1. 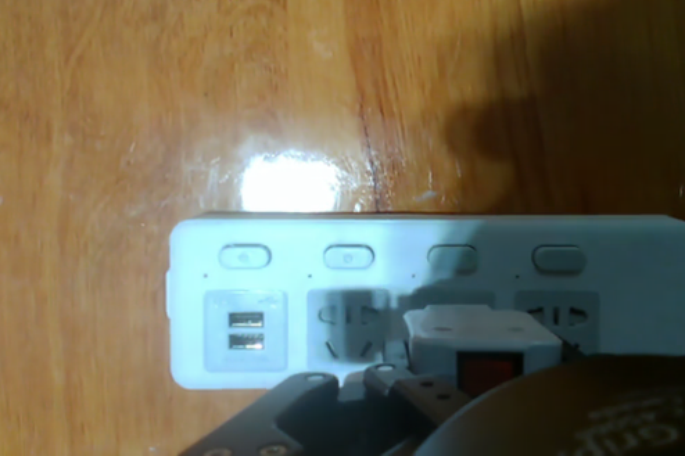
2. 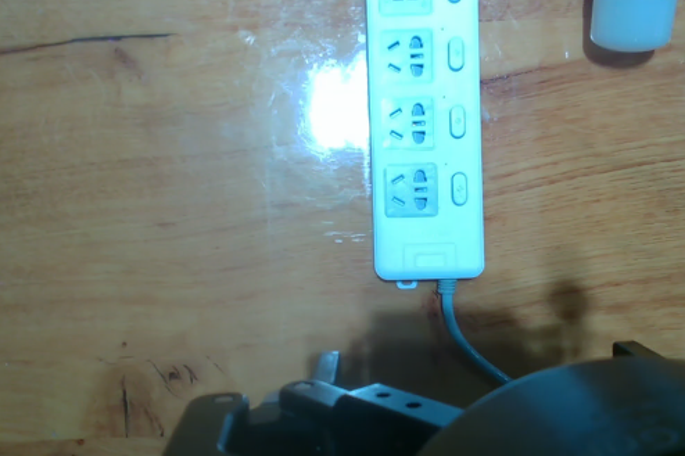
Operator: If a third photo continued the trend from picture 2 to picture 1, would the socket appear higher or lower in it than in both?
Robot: lower
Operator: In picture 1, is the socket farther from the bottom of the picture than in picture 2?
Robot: no
